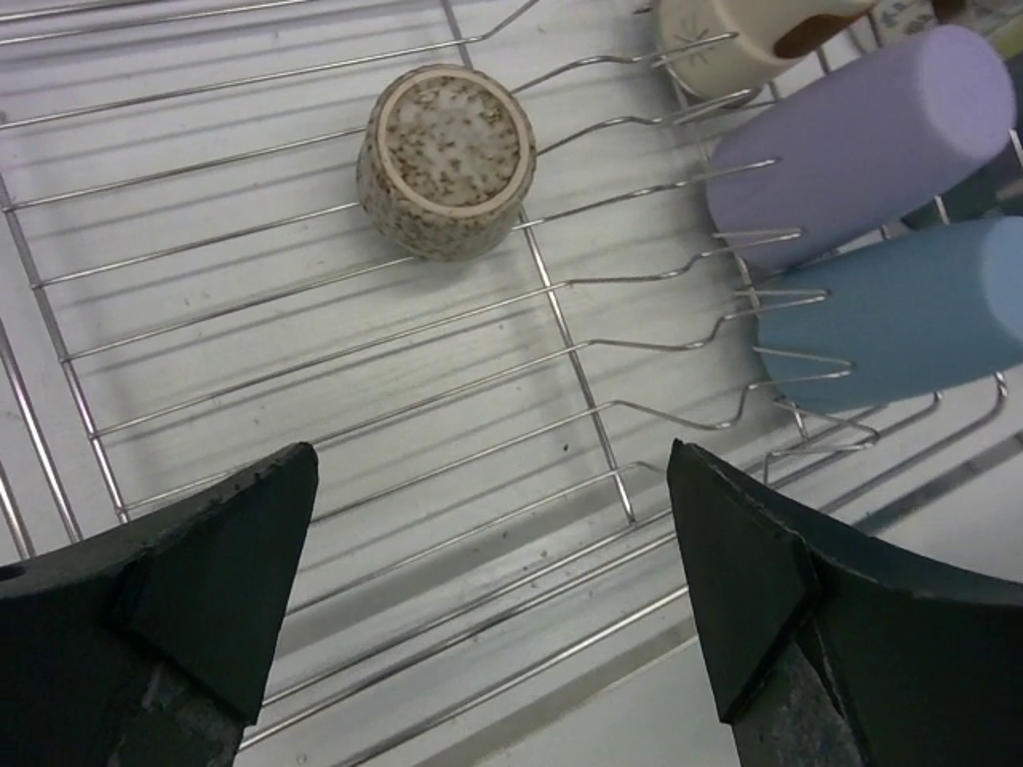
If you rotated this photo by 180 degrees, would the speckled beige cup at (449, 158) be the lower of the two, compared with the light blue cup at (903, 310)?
yes
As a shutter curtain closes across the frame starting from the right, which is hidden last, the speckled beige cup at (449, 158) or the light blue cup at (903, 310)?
the speckled beige cup
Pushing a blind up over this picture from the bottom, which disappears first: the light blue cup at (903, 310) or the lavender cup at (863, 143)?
the light blue cup
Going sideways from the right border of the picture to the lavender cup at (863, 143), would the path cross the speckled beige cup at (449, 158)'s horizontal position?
no
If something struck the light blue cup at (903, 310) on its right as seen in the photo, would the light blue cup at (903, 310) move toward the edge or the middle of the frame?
the middle
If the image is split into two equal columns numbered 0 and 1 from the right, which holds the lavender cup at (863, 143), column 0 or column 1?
column 0
